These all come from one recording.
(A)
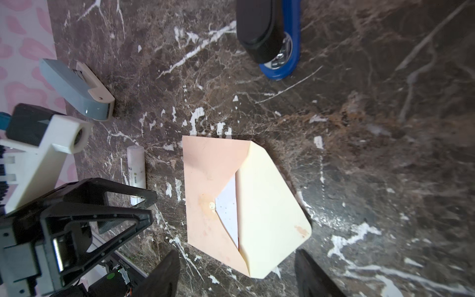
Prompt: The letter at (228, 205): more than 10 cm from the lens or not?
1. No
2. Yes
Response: 2

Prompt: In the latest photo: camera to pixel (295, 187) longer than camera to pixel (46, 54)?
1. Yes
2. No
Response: 2

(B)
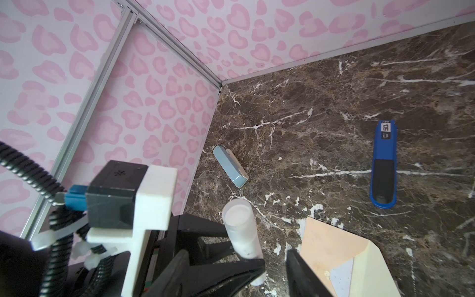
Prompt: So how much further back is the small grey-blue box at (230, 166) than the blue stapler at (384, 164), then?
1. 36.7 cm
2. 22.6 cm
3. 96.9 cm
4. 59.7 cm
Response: 2

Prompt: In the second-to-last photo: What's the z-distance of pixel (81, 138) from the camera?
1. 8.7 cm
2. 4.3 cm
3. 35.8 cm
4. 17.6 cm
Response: 4

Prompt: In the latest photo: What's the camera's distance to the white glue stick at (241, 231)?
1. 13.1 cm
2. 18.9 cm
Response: 1

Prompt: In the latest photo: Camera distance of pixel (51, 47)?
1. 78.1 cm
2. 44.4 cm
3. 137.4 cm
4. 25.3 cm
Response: 2

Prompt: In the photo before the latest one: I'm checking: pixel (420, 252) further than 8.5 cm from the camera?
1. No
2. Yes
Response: 2

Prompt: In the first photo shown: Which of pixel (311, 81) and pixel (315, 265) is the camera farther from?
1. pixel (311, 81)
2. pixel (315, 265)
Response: 1

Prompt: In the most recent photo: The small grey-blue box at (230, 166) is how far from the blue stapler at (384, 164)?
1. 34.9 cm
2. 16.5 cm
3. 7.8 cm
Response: 1

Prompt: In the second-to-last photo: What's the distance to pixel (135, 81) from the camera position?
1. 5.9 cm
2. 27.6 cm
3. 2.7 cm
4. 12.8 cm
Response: 2

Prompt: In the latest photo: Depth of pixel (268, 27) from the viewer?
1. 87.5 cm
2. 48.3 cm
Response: 2

